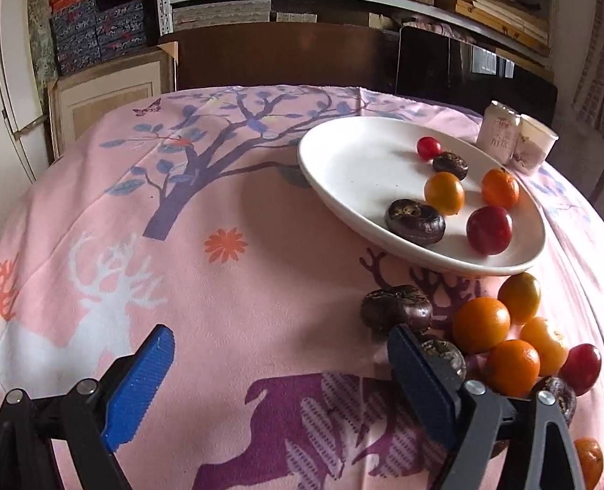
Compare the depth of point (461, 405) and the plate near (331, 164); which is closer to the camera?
Point (461, 405), it seems.
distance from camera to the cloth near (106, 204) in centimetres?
The depth is 22.6cm.
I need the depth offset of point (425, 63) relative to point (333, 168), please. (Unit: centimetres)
It's 61.8cm farther away.
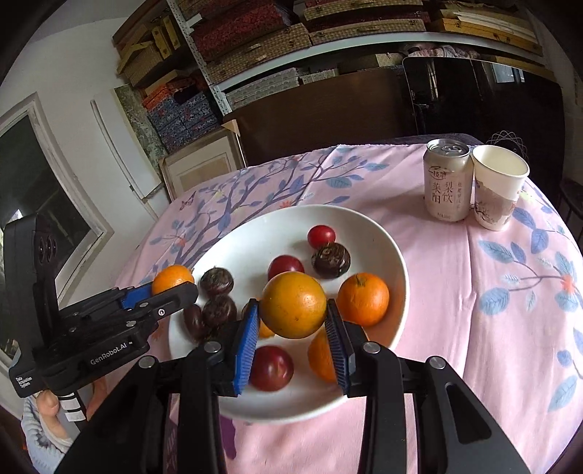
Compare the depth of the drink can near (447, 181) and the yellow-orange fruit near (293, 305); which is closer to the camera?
The yellow-orange fruit, it seems.
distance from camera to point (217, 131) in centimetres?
The depth is 104.1cm.
